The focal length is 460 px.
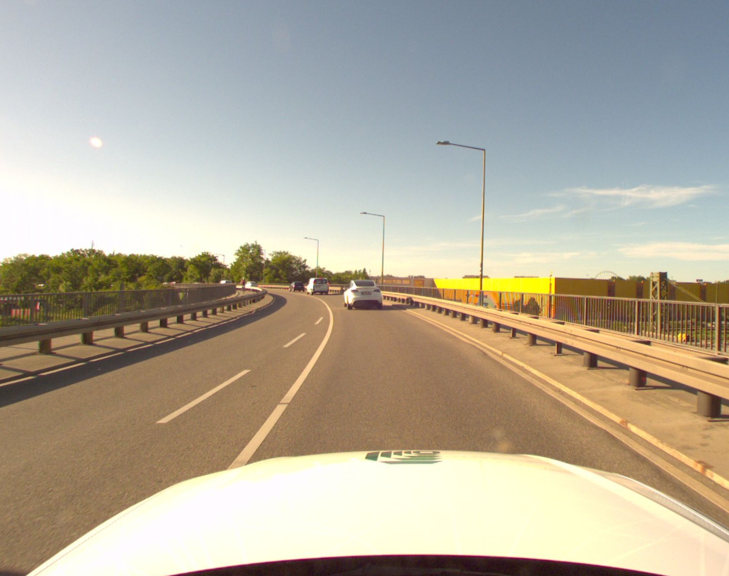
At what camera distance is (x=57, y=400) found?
6.32m

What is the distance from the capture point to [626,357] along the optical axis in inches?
214

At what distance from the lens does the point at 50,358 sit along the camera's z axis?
30.8 feet

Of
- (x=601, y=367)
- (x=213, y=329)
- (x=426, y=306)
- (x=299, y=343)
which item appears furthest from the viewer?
(x=426, y=306)

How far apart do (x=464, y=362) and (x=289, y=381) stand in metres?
3.19

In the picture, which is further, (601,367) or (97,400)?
(601,367)

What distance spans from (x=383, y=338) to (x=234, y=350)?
368 cm

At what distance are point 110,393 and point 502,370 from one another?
573 centimetres

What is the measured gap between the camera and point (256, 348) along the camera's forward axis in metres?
10.8

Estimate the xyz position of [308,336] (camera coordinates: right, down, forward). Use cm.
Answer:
(-152, 133, 1288)

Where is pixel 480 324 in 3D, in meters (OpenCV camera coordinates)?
(3.59, 1.09, 13.74)

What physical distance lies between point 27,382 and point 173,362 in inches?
83.7

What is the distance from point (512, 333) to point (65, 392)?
354 inches

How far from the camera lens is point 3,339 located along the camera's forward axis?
336 inches

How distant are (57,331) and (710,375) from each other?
11086 mm

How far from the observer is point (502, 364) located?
7.89 m

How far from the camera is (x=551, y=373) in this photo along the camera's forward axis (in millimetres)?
6708

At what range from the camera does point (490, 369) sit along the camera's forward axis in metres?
7.56

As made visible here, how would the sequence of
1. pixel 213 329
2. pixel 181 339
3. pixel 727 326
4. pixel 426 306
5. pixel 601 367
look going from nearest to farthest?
1. pixel 601 367
2. pixel 727 326
3. pixel 181 339
4. pixel 213 329
5. pixel 426 306

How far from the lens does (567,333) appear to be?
734 centimetres

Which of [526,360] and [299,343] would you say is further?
[299,343]

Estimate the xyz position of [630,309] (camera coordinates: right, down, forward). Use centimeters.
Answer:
(637, 52, 1050)

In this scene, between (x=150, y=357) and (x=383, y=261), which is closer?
(x=150, y=357)
